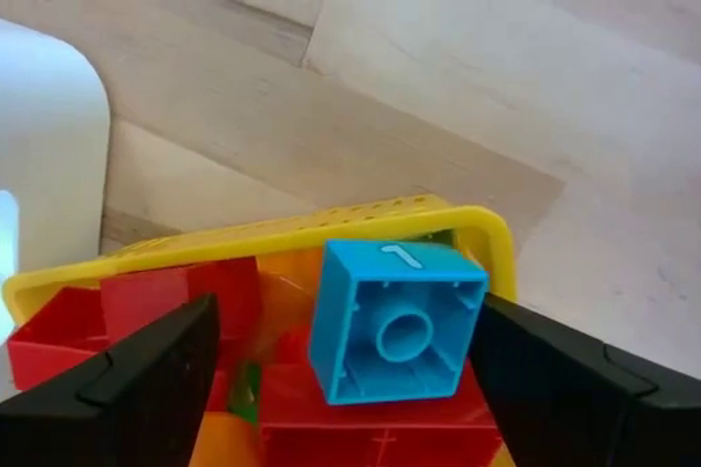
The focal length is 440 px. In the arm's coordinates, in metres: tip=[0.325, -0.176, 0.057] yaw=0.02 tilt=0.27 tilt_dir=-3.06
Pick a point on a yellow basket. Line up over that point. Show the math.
Yellow basket: pixel (283, 237)
Spot straight below the gripper: (350, 315)
Gap right in the image ≈ -0.018 m
Gap up in the image ≈ 0.017 m
Image right, in the arm's axes = (cos(yaw), sin(yaw)) = (cos(0.02), sin(0.02)) = (1.000, 0.020)
Image up, in the arm's axes = (-sin(yaw), cos(yaw)) = (-0.020, 1.000)
Move = gap right * image right + gap up * image up = -0.018 * (1.000, 0.020) + 0.017 * (-0.020, 1.000) = (-0.018, 0.017) m
Target = tip + move = (0.325, -0.176) + (-0.018, 0.017) = (0.307, -0.159) m
Length of the move = sqrt((-0.018)^2 + 0.017^2) = 0.025 m
Already lined up (within 0.02 m)? 0.025 >= 0.02, so no
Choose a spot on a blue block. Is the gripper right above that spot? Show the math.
Blue block: pixel (397, 321)
Spot straight below the gripper: (350, 315)
Gap right in the image ≈ 0.012 m
Gap up in the image ≈ 0.004 m
Image right, in the arm's axes = (cos(yaw), sin(yaw)) = (cos(0.02), sin(0.02)) = (1.000, 0.020)
Image up, in the arm's axes = (-sin(yaw), cos(yaw)) = (-0.020, 1.000)
Move = gap right * image right + gap up * image up = 0.012 * (1.000, 0.020) + 0.004 * (-0.020, 1.000) = (0.012, 0.004) m
Target = tip + move = (0.325, -0.176) + (0.012, 0.004) = (0.337, -0.172) m
Length of the move = sqrt(0.012^2 + 0.004^2) = 0.013 m
Lined up (within 0.02 m)? 0.013 < 0.02, so yes
